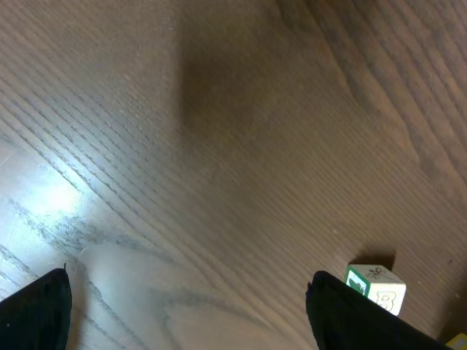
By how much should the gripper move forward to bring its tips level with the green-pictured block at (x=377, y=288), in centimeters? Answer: 10.4cm.
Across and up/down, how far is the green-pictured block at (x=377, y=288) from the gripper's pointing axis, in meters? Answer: 0.142m right and 0.108m down.
